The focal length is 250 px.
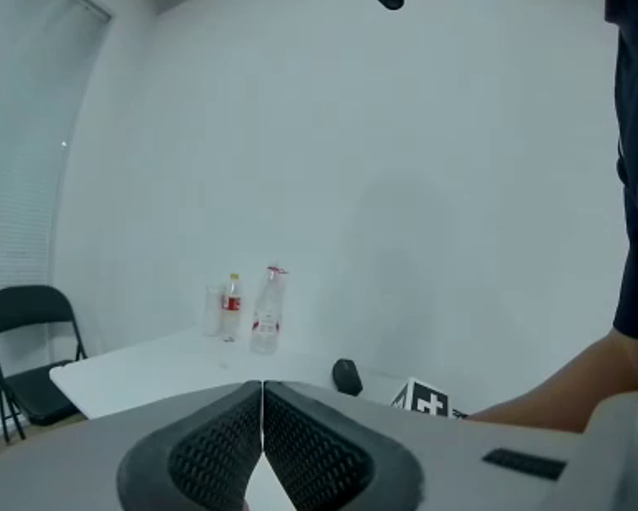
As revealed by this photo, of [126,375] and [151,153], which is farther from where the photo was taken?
[151,153]

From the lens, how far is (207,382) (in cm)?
54.3

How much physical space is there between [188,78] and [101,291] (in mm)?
1262

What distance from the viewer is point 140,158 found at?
1.040 meters

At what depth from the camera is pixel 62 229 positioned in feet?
2.831

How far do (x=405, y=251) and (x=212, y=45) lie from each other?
1335mm

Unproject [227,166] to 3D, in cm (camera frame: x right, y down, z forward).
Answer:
(-35.1, -35.9, 91.7)

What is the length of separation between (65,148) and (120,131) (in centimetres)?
35.5

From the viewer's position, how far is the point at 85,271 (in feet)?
3.315

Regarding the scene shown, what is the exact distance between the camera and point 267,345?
2.580ft

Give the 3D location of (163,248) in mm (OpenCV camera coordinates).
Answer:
(-683, -36, 965)

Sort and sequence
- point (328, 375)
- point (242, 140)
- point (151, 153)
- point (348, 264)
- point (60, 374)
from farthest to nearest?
point (151, 153), point (242, 140), point (348, 264), point (328, 375), point (60, 374)

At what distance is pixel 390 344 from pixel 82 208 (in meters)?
1.594

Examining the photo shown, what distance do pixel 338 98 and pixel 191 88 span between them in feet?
2.462

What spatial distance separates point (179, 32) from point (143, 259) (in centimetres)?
139.8

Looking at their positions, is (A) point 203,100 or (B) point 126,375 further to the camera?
(A) point 203,100

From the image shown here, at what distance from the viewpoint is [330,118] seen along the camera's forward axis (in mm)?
840

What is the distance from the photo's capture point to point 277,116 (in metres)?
0.883

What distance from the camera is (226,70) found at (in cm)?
95.4

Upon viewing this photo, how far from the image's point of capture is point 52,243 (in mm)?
825

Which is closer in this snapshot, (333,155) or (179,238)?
(333,155)

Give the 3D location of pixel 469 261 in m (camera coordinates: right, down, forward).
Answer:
(0.455, 0.016, 0.730)

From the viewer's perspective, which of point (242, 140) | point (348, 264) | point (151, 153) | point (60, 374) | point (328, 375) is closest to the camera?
point (60, 374)
